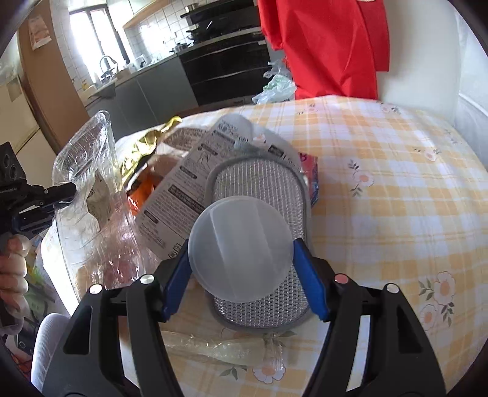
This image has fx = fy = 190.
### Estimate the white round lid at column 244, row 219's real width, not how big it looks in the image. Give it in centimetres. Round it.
6 cm

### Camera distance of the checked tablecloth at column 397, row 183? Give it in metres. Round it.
0.19 m

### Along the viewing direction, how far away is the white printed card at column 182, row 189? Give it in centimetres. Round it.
17 cm

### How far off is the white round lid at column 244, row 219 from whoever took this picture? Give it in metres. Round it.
0.11 m

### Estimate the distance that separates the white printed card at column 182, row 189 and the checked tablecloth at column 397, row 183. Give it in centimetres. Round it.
26 cm

